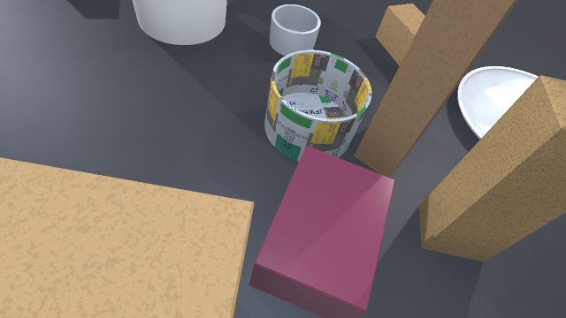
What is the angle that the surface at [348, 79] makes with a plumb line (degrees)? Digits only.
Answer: 0
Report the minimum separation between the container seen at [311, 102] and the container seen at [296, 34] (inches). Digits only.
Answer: 2.0
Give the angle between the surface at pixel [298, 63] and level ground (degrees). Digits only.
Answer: 90
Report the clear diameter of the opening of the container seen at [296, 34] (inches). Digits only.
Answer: 1.6
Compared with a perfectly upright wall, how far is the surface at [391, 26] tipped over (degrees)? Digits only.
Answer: 0
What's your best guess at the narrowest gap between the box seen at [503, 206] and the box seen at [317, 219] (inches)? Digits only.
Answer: 1.3
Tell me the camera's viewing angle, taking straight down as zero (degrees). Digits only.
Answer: 37
